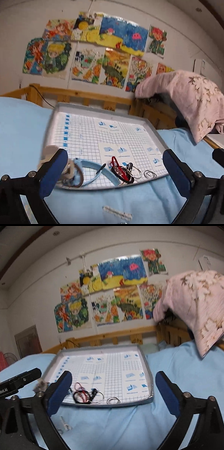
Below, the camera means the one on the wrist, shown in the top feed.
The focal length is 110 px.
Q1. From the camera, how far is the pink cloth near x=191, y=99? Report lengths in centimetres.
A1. 48.8 cm from the camera.

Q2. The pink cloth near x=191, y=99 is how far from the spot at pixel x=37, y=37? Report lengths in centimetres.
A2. roughly 137.6 cm

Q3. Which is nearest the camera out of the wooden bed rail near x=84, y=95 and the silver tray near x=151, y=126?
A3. The silver tray is nearer.

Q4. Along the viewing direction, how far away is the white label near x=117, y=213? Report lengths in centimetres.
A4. Depth: 14.6 cm.

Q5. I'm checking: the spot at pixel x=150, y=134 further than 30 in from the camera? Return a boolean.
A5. false

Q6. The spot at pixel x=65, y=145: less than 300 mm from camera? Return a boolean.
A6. true

